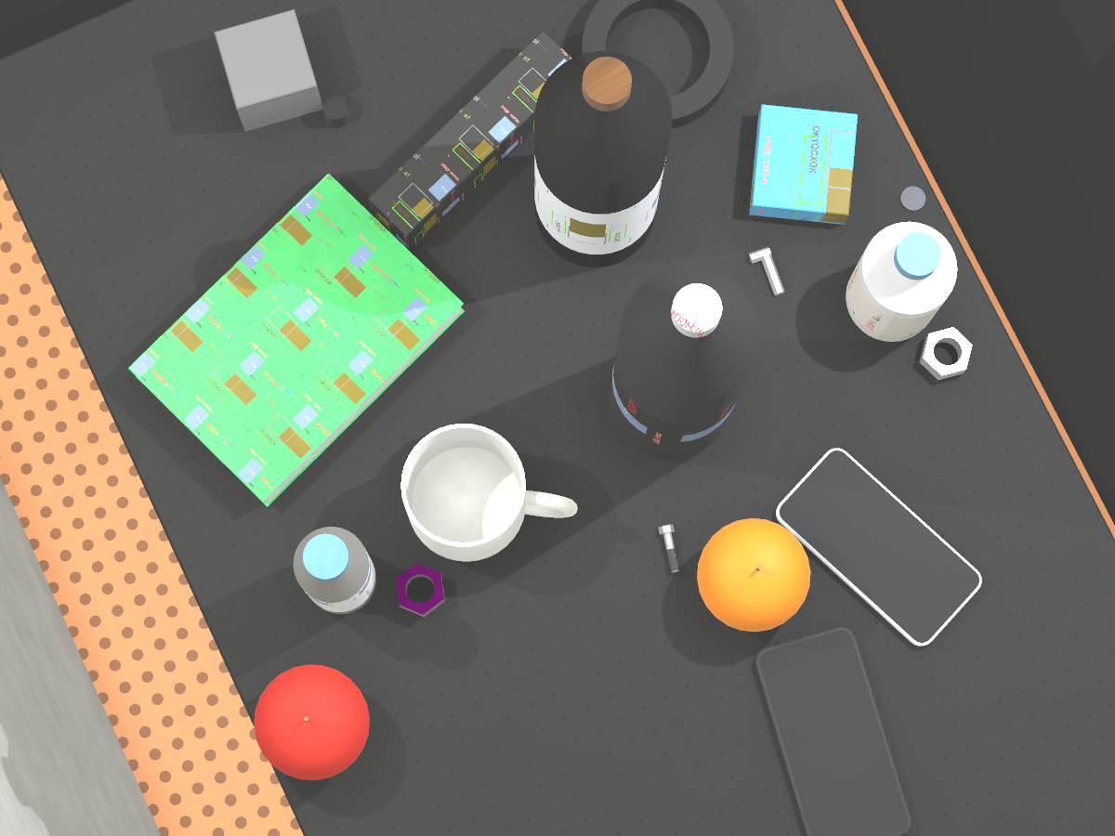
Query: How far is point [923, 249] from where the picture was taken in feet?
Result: 5.6
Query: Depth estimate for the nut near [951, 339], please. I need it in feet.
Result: 6.0
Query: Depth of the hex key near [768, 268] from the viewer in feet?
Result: 6.0
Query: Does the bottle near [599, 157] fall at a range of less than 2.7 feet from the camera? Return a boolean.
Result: False
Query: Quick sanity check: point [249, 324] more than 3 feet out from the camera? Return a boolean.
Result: True
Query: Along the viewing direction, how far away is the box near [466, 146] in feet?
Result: 5.9
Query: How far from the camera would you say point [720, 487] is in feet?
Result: 6.0
